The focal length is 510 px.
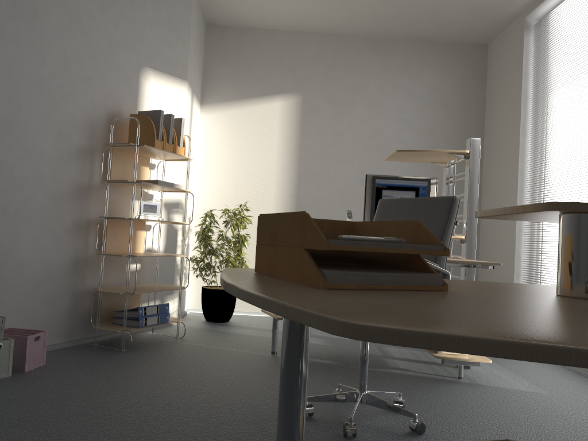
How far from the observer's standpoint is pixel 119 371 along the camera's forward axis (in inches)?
113

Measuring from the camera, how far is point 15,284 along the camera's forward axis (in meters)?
3.06

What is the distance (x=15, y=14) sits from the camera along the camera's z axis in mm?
2991

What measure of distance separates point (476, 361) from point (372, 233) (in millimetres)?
2408

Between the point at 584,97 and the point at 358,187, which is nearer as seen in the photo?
the point at 584,97

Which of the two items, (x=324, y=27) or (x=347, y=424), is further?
(x=324, y=27)

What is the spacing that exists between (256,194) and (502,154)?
2.46m

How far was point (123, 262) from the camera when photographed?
152 inches

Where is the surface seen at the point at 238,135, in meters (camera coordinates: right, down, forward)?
(-0.58, -0.89, 5.29)

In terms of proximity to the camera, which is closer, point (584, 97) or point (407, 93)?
point (584, 97)

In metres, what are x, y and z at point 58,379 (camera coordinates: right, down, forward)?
(-1.23, 0.83, 2.67)

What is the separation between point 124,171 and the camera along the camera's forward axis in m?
3.75

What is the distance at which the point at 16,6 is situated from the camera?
9.82 ft

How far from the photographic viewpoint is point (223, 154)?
5281mm

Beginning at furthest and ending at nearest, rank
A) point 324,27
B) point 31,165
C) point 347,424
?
point 324,27 > point 31,165 > point 347,424

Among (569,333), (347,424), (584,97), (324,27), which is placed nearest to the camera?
(569,333)

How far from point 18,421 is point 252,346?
73.3 inches

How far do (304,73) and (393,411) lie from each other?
392 cm

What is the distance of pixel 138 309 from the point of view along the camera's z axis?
349 centimetres

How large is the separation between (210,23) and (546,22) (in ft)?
10.5

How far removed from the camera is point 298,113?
5.33m

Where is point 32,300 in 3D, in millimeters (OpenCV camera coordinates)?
(-1625, 494, 3163)

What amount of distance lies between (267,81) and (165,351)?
3061 mm
